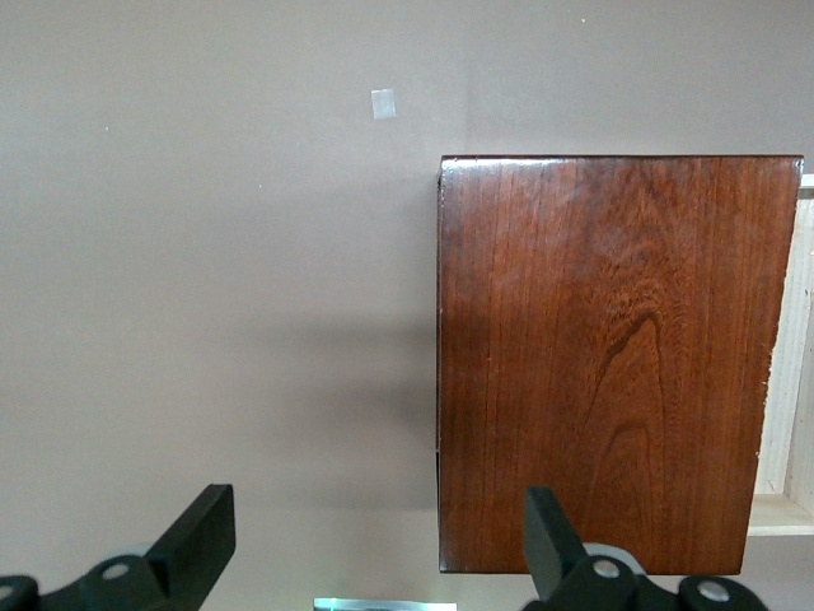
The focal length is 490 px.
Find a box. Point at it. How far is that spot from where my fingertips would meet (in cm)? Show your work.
Where the fingertips would meet: at (380, 497), depth ≈ 16.4 cm
Box: at (598, 358), depth ≈ 37.7 cm
Ahead = object depth - fingertip depth = 37.7 - 16.4 = 21.3 cm
Right of the fingertips ≈ 15.4 cm
Down from the fingertips ≈ -2.6 cm
Distance = sqrt(ahead^2 + right^2 + down^2) = sqrt(21.3^2 + 15.4^2 + (-2.6)^2) = 26.4 cm
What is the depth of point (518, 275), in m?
0.36
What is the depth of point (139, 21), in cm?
52.8
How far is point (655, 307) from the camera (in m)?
0.37
